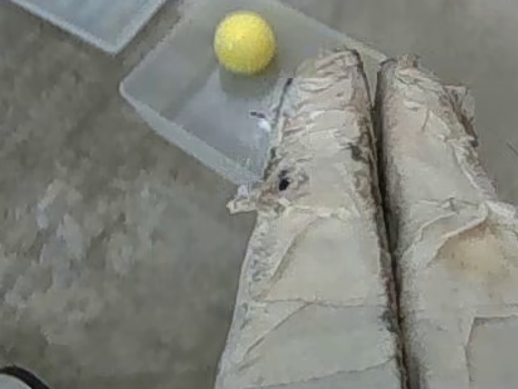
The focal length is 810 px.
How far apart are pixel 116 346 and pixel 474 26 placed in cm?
50.3

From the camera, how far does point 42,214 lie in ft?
2.77

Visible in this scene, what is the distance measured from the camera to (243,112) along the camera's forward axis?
86.3 cm

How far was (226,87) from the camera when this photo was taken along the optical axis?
88.0 centimetres

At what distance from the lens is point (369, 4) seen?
90.5cm

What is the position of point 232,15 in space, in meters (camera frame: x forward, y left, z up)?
(0.926, 0.031, 0.207)

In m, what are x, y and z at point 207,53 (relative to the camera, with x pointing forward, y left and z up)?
(0.905, 0.057, 0.159)

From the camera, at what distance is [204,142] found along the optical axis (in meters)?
0.83

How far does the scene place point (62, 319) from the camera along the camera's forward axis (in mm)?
792

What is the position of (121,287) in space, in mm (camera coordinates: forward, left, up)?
(797, 133, -89)

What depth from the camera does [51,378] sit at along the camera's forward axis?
76.9 centimetres

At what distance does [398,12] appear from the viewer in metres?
0.89

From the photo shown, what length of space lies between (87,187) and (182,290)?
0.16 metres

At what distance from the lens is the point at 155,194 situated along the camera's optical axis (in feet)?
2.74
